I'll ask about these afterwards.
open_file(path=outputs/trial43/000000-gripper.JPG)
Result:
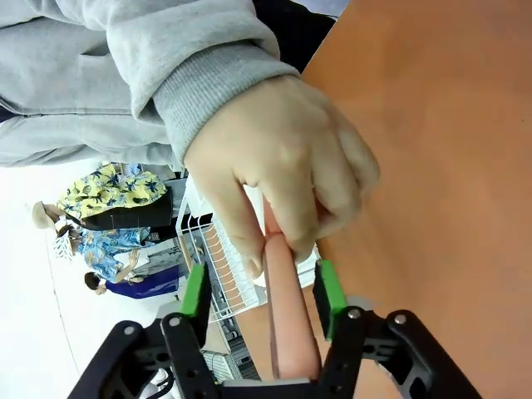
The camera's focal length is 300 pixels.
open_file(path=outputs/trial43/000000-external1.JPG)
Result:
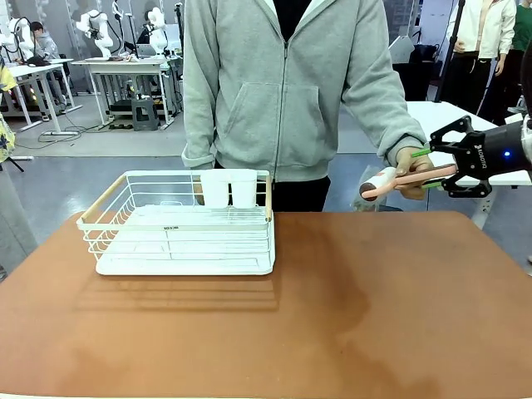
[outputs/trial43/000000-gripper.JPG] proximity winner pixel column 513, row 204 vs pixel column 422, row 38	Pixel column 513, row 204.
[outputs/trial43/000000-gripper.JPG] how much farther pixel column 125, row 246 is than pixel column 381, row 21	1.73 m.
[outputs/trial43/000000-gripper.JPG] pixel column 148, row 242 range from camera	2.26 m.
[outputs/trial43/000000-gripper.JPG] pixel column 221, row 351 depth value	1.86 m.
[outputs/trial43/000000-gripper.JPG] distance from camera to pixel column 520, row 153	0.22 m.
